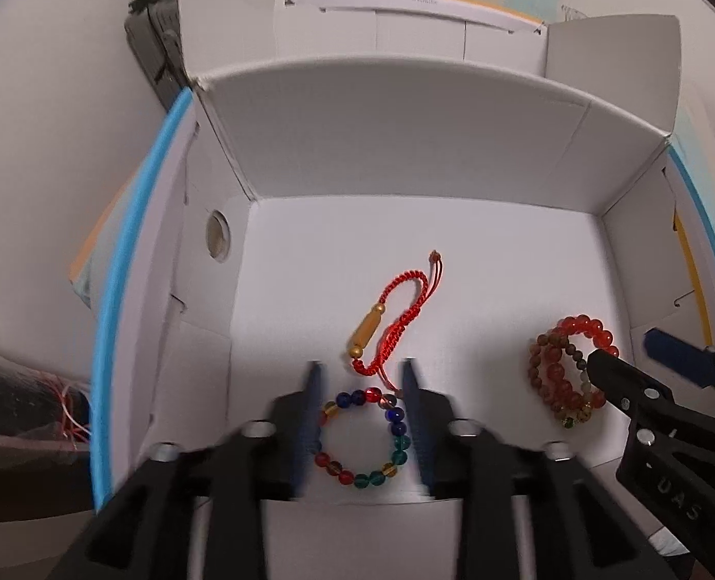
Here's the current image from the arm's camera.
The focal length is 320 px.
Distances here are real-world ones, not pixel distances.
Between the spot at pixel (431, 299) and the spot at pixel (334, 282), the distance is 6.7 centimetres.
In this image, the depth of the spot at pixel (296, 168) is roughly 20.7 centimetres.
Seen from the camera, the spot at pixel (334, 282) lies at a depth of 21.4 centimetres.
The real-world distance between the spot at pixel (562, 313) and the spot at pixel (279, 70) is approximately 24.6 centimetres.
